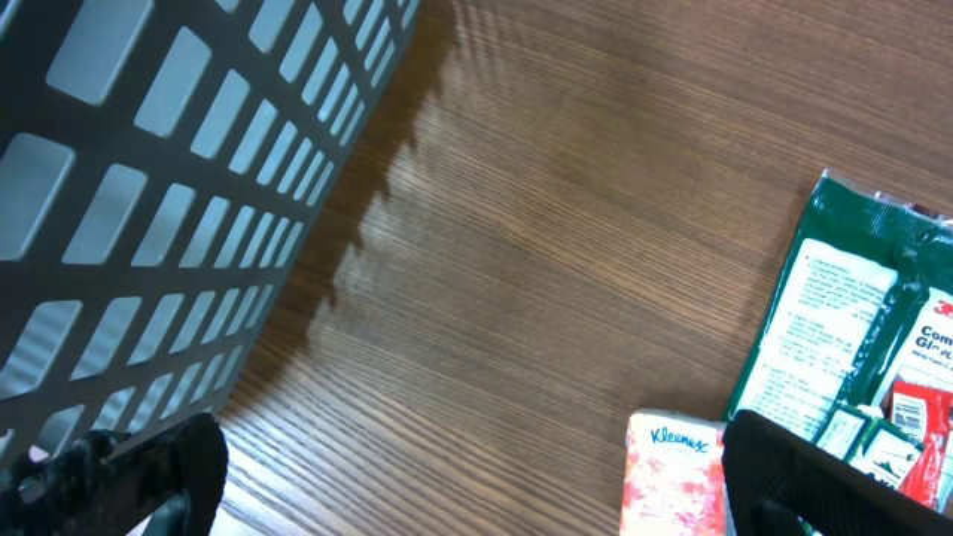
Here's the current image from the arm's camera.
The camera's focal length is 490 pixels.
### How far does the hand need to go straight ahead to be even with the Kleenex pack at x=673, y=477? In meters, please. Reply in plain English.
The forward distance from the fingertips along the gripper's axis to the Kleenex pack at x=673, y=477 is 0.114m.

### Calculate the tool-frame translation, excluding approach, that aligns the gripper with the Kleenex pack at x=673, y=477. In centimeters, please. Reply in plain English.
The sideways and vertical offset from the gripper's axis to the Kleenex pack at x=673, y=477 is 10.7cm right and 14.4cm down.

